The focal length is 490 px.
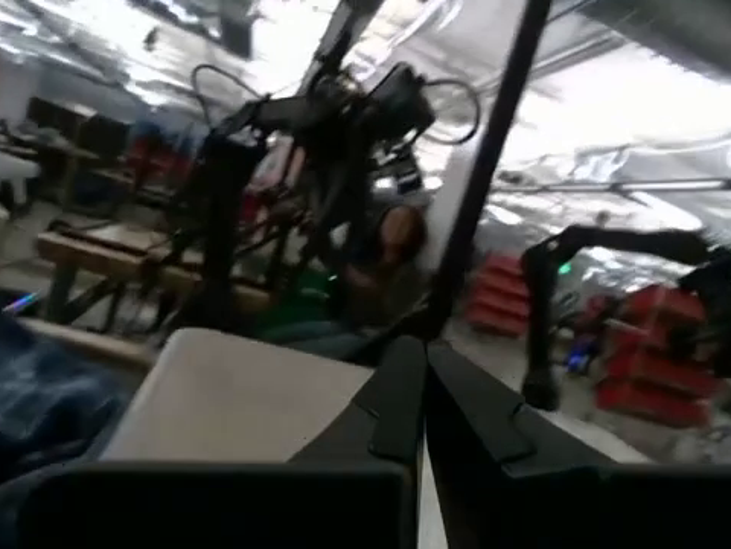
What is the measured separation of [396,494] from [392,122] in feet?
1.788

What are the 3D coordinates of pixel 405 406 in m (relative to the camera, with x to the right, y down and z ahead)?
(0.006, 0.019, 0.072)

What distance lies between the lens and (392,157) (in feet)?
1.742

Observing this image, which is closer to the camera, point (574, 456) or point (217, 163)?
point (574, 456)

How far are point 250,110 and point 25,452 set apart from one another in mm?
674

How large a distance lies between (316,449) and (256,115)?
761 mm

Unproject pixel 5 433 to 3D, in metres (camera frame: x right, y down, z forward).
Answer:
(-0.128, 0.057, 0.178)

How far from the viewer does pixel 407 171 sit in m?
0.531

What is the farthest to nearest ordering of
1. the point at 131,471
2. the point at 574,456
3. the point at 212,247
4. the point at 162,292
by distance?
1. the point at 162,292
2. the point at 212,247
3. the point at 574,456
4. the point at 131,471

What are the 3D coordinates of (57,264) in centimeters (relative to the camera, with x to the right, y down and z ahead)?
(-103.5, -3.3, 168.1)

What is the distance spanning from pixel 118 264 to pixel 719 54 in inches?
138.69

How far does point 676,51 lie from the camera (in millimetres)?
2998

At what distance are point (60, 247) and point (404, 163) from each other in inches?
61.05

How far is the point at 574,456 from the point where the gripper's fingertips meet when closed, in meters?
0.052

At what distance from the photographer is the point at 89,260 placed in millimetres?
1703

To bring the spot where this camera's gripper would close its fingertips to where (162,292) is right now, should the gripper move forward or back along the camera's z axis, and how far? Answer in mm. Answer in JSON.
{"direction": "forward", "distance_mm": 1696}

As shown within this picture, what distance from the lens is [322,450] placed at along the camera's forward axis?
0.199 ft

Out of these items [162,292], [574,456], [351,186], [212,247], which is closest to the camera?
[574,456]

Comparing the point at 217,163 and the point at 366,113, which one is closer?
the point at 366,113

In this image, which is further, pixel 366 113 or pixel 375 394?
pixel 366 113

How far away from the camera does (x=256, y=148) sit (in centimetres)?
79.1

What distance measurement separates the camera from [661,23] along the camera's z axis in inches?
112.68

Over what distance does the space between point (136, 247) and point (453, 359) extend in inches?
82.65

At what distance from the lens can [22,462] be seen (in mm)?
174

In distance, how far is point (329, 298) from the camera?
2.331 metres

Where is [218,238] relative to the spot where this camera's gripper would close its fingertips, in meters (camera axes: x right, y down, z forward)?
(-0.238, -0.075, 0.653)
